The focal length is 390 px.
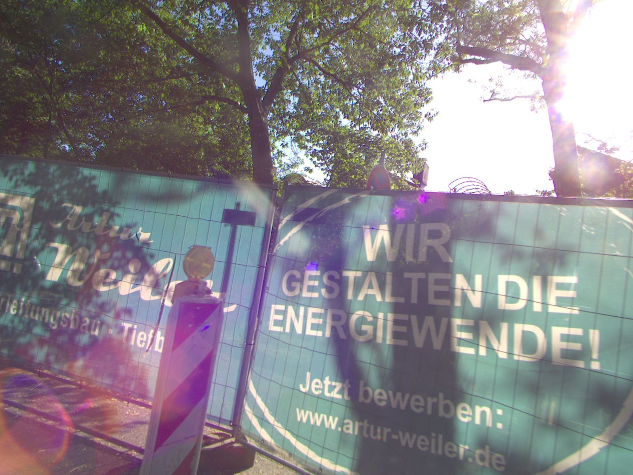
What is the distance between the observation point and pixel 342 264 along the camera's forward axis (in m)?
2.55

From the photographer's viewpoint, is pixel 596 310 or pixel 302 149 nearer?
pixel 596 310

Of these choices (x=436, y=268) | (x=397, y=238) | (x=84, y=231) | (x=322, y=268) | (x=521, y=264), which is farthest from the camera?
(x=84, y=231)

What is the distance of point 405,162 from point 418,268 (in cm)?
490

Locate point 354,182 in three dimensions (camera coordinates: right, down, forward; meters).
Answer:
(0.70, -0.97, 7.14)

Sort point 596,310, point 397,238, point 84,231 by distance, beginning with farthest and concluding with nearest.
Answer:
point 84,231, point 397,238, point 596,310

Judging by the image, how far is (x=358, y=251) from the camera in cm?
252

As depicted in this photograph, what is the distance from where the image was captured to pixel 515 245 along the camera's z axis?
201cm

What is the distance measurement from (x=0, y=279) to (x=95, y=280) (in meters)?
1.07

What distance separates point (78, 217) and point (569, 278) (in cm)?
379

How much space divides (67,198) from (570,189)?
289 inches

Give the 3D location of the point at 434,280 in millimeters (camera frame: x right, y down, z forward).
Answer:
(677, 237, 2184)

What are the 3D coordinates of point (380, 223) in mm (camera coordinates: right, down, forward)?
(416, -84, 2479)

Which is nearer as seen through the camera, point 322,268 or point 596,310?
point 596,310

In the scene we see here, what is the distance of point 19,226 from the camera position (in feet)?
12.5

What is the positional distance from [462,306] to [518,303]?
283mm

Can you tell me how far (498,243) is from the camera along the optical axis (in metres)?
2.05

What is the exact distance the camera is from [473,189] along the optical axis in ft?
84.1

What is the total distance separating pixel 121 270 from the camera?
11.1 ft

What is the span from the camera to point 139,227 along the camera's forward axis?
339 cm

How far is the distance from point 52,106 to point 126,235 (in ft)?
55.1

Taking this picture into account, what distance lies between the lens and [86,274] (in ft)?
11.5

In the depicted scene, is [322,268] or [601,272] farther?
[322,268]
